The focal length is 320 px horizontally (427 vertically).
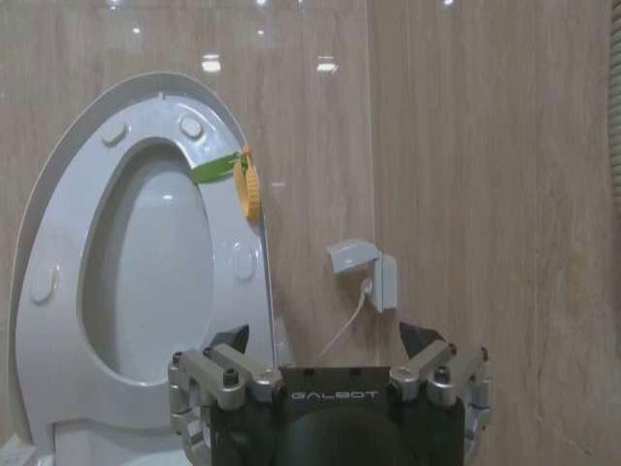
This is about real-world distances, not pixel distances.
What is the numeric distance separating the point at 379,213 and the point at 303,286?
23.6 cm

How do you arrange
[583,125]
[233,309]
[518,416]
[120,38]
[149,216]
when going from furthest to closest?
[120,38]
[149,216]
[233,309]
[518,416]
[583,125]

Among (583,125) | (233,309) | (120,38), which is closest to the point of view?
(583,125)

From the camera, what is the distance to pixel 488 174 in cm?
38.6

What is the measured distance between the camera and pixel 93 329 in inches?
18.81

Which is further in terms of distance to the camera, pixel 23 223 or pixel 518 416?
pixel 23 223

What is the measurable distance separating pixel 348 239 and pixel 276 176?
0.218m

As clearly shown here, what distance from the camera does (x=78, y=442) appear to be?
1.335 feet

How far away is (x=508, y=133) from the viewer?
0.350 m

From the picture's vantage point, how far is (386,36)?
2.319ft

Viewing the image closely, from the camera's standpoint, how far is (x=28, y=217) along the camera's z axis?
47.3 centimetres

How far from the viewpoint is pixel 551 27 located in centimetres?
29.1

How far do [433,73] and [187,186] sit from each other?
17.29 inches

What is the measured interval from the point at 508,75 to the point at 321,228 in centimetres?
49.8

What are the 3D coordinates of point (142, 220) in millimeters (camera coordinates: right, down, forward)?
(-296, -19, 536)

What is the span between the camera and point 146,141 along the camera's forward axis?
525 mm

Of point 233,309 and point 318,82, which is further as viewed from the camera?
point 318,82

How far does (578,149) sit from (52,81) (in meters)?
0.989

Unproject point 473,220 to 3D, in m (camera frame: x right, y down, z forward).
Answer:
(0.213, -0.015, 0.421)

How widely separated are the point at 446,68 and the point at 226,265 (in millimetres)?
396

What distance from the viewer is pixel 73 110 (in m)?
0.739

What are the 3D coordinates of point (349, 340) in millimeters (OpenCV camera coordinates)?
(87, 194, 777)
